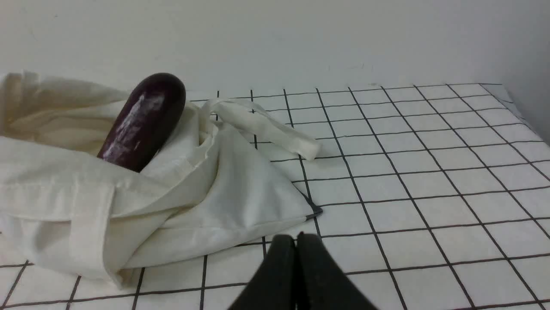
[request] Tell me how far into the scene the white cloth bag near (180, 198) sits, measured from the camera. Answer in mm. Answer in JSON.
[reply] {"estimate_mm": 304}
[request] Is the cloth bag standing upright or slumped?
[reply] Slumped on the surface.
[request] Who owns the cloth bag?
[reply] I can't tell from the photo.
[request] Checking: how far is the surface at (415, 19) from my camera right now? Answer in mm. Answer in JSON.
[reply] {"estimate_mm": 554}
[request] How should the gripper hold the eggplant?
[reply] Grip it gently around its middle so the skin isn't bruised.
